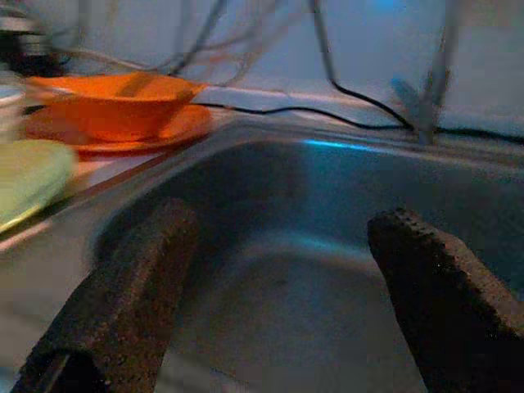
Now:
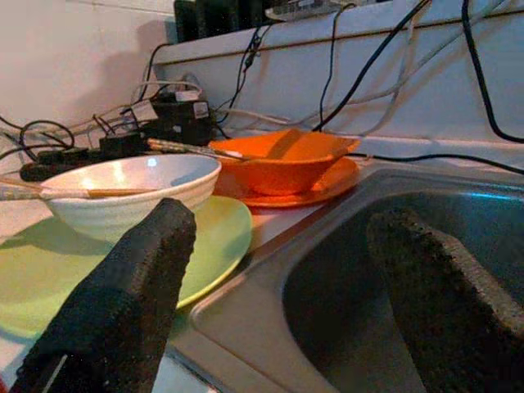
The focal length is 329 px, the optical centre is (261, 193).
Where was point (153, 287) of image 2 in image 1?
on the gripper
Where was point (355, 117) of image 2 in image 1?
[214, 66]
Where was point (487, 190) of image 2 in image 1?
[326, 139]
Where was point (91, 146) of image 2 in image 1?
out of view
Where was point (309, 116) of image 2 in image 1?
[166, 62]
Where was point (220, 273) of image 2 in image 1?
[11, 217]
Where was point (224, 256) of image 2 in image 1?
[21, 200]
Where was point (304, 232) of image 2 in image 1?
[139, 177]
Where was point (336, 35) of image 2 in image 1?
out of view
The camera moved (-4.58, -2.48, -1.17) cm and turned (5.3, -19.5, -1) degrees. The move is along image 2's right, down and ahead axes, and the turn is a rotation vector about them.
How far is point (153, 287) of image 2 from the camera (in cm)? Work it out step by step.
In image 1: it moves with the camera, so can't triangulate
Depth by eye ≈ 6.9 cm
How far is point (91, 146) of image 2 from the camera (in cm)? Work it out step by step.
In image 1: out of view, so can't triangulate
Depth by eye ≈ 73.3 cm
